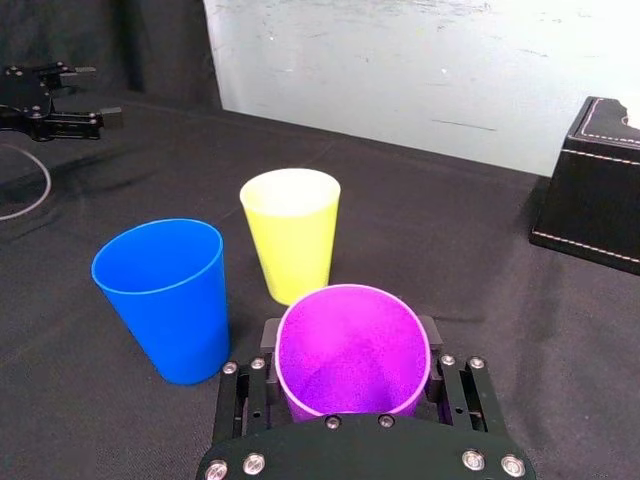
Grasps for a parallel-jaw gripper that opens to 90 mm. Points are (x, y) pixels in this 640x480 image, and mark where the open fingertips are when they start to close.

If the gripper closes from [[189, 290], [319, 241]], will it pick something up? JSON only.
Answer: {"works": false, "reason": "blocked"}

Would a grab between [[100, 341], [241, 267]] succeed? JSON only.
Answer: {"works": true}

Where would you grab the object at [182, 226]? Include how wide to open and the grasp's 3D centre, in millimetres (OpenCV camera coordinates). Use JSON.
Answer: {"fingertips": [[88, 322], [247, 271]], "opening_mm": 85, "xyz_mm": [-82, 27, 215]}

